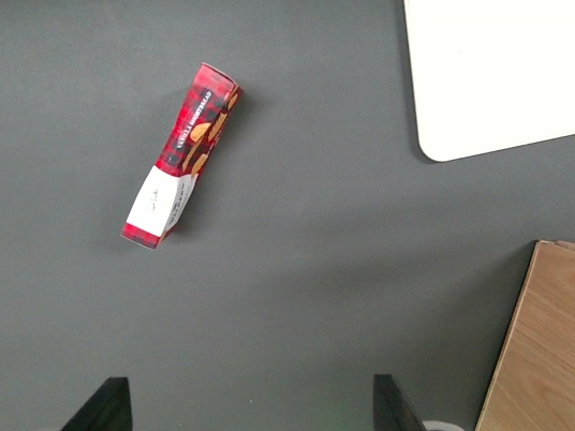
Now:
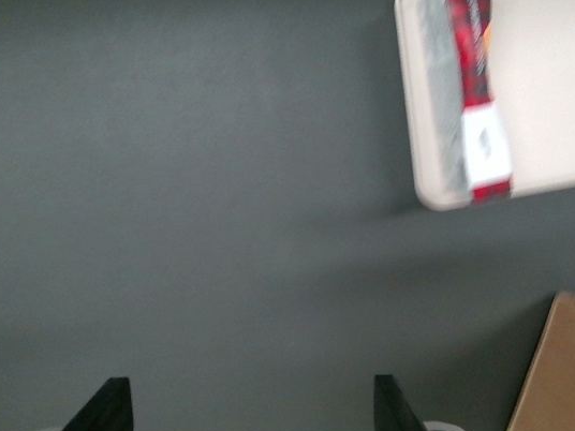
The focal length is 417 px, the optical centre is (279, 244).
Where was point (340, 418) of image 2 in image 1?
[345, 362]
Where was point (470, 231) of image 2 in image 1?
[464, 182]
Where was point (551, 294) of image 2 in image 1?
[534, 240]
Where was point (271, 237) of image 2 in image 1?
[284, 189]
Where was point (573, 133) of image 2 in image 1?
[555, 91]
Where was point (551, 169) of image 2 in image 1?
[536, 125]
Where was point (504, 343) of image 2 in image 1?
[493, 287]
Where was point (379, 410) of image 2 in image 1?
on the gripper
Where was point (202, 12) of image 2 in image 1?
out of view
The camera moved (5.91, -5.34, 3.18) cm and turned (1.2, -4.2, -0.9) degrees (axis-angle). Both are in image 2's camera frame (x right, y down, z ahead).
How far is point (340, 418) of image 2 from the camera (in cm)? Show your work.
Same point in image 1: (345, 362)
Lens distortion: small
With the camera's turn undone = (345, 362) rotated by (-1.2, 4.2, 0.9) degrees = (375, 375)
Disparity in y = 375 - 418 = -43 px
Pixels from centre = 375 - 244 = 131 px
Depth = (focal length × move down - pixels from centre × move ahead) / disparity = (417 × (-5.34) - 131 × 3.18) / (-43) = (-2226.78 - 416.58) / (-43) = -2643.36 / (-43) = 61.5 cm
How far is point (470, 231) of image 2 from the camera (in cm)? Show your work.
Same point in image 1: (464, 182)
Lens distortion: small
With the camera's turn undone = (464, 182) rotated by (-1.2, 4.2, 0.9) degrees = (502, 192)
Disparity in y = 192 - 231 = -39 px
Pixels from centre = 192 - 244 = -52 px
Depth = (focal length × move down - pixels from centre × move ahead) / disparity = (417 × (-5.34) - (-52) × 3.18) / (-39) = (-2226.78 - (-165.36)) / (-39) = -2061.42 / (-39) = 52.9 cm
